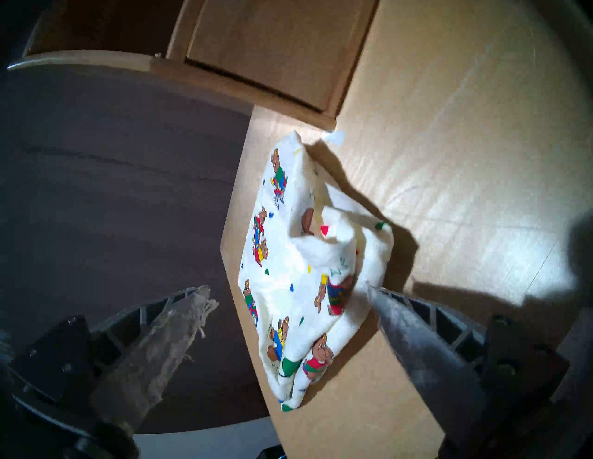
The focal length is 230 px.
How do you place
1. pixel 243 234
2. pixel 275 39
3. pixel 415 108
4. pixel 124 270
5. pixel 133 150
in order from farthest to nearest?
pixel 124 270 → pixel 133 150 → pixel 243 234 → pixel 275 39 → pixel 415 108

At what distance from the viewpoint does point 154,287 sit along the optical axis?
3.828 feet

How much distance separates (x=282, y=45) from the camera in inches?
7.00

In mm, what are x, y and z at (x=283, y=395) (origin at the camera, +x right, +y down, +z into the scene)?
(-10, 165, 205)

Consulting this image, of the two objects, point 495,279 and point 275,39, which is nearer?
point 495,279

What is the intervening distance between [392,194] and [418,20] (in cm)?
15.2

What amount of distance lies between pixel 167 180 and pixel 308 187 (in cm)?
101.1

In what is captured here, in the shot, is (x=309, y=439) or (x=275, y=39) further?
(x=309, y=439)

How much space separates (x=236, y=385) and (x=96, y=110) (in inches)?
61.15

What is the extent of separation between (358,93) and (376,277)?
0.178 metres

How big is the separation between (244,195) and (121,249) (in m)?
0.927

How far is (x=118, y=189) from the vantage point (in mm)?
907

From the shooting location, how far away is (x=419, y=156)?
0.489 ft

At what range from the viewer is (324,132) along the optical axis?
25.1 cm

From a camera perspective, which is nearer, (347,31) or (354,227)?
(354,227)

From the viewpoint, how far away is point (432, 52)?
138mm

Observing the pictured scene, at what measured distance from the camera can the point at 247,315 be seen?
0.396 meters

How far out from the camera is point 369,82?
0.642 ft

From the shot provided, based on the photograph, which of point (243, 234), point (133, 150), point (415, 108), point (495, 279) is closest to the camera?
point (495, 279)

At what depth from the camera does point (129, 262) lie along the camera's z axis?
1.056 metres

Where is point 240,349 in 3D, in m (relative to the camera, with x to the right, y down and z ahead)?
(-0.298, 0.684, 1.221)

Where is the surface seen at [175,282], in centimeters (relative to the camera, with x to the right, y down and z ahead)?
(-65.8, 30.4, 120.7)

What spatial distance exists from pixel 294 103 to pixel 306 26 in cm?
7.0
